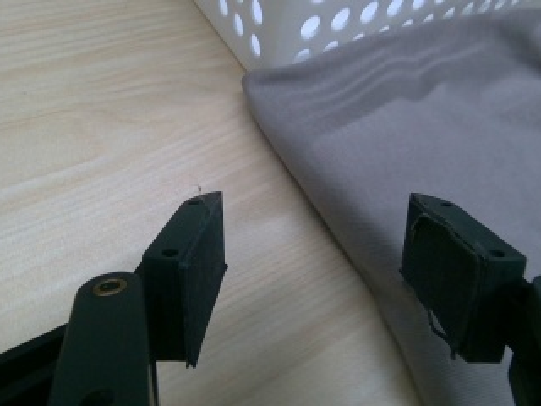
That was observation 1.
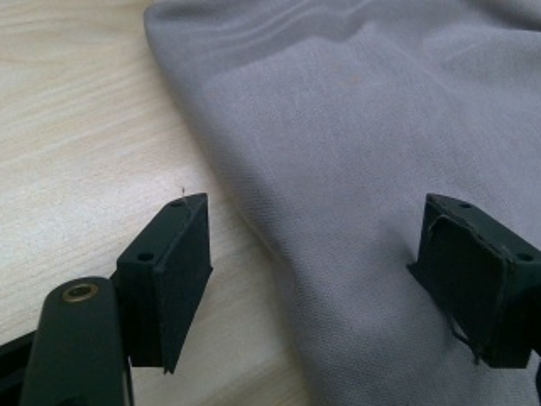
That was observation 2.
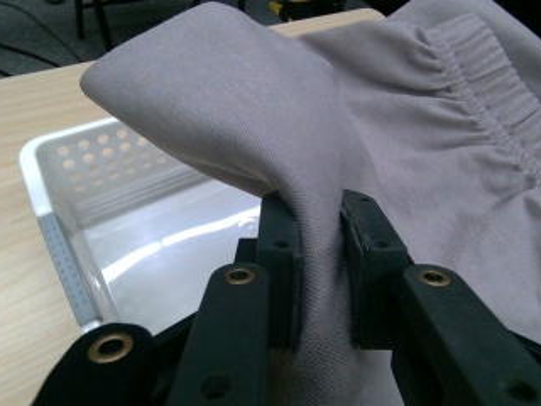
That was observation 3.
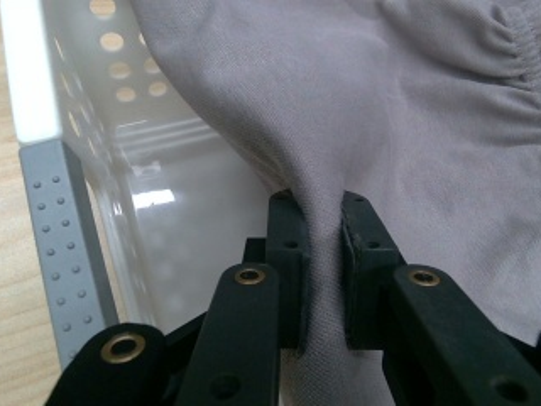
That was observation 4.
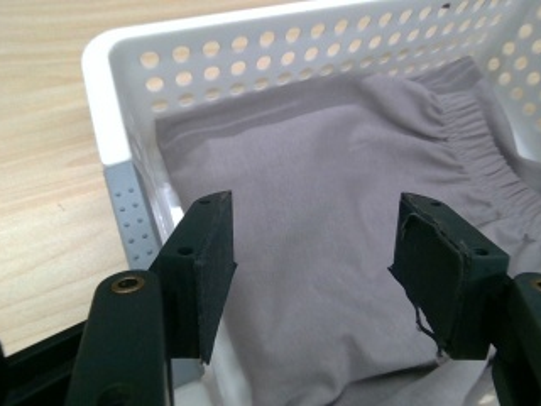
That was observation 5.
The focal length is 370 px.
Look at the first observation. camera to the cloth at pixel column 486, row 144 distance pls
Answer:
About 146 mm.
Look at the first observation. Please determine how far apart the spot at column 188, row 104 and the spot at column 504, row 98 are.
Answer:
Approximately 147 mm.
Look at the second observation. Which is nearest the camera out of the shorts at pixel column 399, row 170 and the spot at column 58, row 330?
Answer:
the spot at column 58, row 330
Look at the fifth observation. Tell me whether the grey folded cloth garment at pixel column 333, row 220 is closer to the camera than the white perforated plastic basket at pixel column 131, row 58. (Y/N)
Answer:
N
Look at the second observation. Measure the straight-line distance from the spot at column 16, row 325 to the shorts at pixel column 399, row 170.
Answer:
It's about 120 mm.
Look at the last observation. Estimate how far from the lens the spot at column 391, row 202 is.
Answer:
It's roughly 221 mm from the lens.
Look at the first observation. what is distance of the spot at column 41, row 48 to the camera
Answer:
Maybe 172 mm.
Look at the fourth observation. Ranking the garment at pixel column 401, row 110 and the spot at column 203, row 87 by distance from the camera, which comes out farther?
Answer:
The farther one is the garment at pixel column 401, row 110.
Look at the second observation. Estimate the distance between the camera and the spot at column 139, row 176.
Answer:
That's 125 mm.
